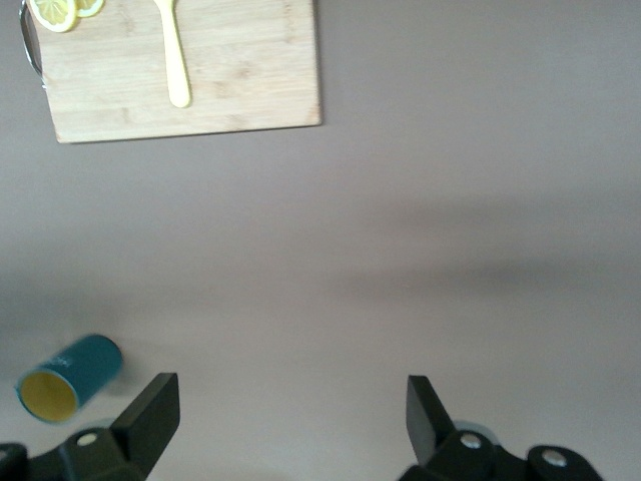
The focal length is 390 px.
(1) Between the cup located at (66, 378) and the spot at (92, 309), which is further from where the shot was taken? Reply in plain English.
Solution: The spot at (92, 309).
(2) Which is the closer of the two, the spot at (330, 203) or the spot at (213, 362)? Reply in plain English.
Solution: That's the spot at (330, 203).
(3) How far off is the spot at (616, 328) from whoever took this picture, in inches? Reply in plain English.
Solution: Maybe 18.7 inches.
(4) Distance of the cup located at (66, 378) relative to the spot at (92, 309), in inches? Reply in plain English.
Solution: Roughly 4.4 inches.
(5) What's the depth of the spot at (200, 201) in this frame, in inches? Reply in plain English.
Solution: It's about 19.7 inches away.
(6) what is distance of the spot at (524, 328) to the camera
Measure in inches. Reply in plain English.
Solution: Its depth is about 19.3 inches.
